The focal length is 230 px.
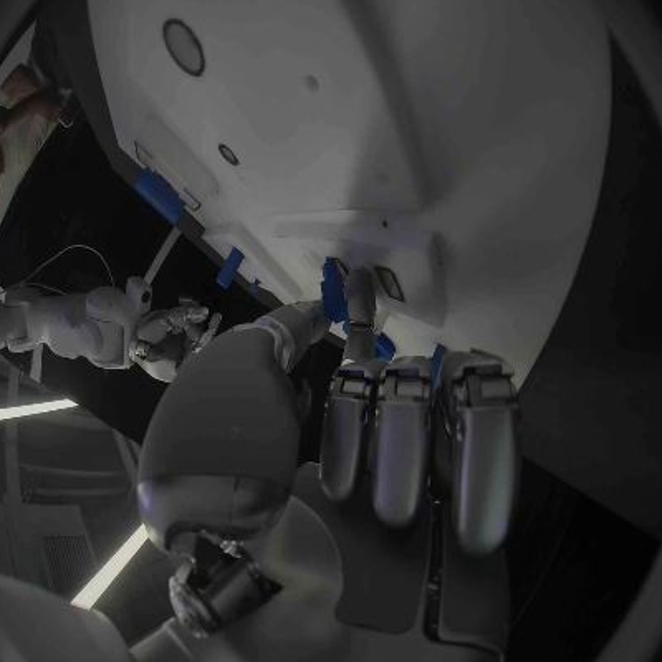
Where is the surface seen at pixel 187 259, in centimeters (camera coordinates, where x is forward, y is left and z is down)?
(98.0, 72.5, -29.9)

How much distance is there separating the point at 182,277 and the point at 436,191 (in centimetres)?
121.6

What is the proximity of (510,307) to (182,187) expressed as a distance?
0.213 m

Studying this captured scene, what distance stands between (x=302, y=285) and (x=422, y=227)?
0.576ft

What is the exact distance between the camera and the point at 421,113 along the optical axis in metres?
0.047

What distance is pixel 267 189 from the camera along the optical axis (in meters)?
0.105

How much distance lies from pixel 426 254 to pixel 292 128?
0.060 metres

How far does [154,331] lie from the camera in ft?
1.054

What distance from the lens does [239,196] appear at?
148 mm

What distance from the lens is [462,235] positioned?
71 mm

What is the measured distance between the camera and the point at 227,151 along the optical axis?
0.092 m

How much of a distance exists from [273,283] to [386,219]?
0.192 metres

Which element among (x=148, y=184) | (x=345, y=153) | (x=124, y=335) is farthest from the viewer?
(x=124, y=335)

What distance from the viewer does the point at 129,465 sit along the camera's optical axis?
1397 mm

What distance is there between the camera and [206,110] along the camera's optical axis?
72 mm

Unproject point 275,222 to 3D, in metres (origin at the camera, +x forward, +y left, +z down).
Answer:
(0.155, 0.040, -0.064)

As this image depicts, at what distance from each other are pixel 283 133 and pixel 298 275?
0.156 m

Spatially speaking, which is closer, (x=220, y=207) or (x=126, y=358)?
(x=220, y=207)

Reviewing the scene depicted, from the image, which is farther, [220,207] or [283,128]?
[220,207]

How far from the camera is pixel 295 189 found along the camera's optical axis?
9.2 centimetres

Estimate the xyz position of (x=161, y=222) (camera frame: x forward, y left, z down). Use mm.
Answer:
(864, 828, -437)

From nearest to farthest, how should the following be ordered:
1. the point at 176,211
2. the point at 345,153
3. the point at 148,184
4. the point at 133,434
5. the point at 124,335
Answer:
the point at 345,153 → the point at 148,184 → the point at 176,211 → the point at 124,335 → the point at 133,434

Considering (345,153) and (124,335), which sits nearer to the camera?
(345,153)
